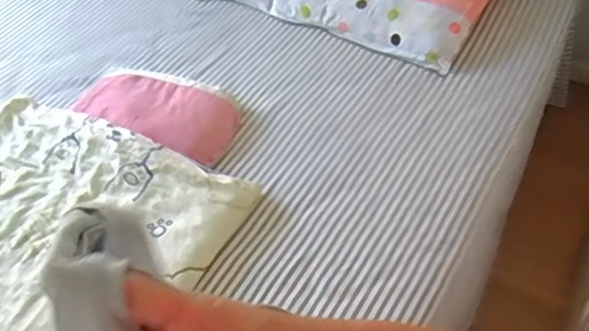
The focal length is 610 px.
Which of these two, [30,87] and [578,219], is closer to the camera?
[30,87]

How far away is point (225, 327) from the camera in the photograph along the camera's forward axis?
306 mm

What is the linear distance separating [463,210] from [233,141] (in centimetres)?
49.9

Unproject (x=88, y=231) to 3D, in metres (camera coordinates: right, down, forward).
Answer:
(-0.127, 0.041, 0.372)

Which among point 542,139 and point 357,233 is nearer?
point 357,233

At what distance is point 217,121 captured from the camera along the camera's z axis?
4.373ft

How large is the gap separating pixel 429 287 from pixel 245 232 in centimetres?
35.9

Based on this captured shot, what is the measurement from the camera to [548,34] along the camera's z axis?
1.556m

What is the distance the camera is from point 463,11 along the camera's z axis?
146.6cm

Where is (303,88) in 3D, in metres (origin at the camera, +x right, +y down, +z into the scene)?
(0.022, -0.188, 1.518)

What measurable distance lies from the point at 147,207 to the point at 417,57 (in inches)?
28.92

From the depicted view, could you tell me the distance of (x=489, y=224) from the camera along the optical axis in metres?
1.611

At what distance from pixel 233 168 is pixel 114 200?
0.257 metres

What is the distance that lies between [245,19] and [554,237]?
1.048 meters

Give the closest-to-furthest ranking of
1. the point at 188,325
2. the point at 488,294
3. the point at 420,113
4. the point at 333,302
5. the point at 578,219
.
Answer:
the point at 188,325, the point at 333,302, the point at 420,113, the point at 488,294, the point at 578,219

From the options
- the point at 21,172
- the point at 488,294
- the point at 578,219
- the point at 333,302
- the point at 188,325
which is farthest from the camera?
the point at 578,219

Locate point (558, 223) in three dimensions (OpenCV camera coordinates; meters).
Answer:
(0.755, 0.167, 1.771)

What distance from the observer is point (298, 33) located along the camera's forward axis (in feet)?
5.203

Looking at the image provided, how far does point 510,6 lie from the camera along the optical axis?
1543 millimetres

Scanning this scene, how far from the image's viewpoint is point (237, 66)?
1.543 metres

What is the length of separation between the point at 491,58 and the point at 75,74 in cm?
102.0

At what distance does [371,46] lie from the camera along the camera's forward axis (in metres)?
1.519

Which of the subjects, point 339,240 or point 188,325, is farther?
point 339,240
